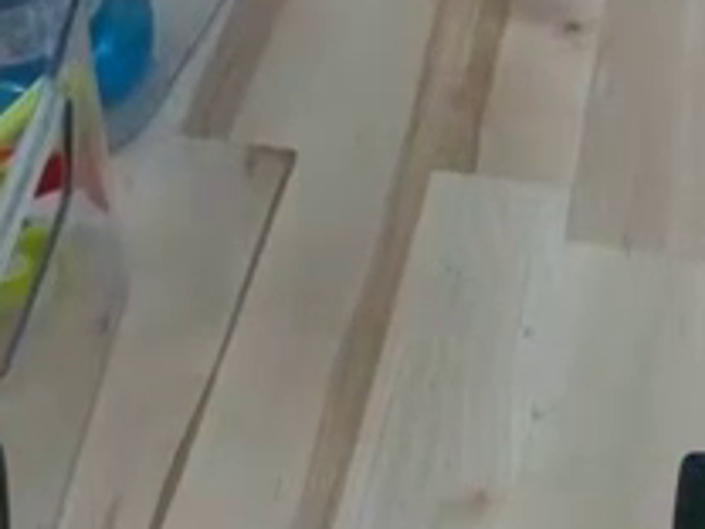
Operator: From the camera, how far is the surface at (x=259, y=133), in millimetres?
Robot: 374
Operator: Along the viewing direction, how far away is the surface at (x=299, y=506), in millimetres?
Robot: 290
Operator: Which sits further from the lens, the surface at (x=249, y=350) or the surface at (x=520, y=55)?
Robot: surface at (x=520, y=55)
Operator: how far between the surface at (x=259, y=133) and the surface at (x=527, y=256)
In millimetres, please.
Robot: 101
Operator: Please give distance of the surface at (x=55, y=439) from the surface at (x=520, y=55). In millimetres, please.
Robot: 205
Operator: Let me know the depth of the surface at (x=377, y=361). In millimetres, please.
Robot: 317
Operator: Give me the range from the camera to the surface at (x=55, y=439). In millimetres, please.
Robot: 305
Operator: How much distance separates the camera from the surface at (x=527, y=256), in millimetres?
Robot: 336
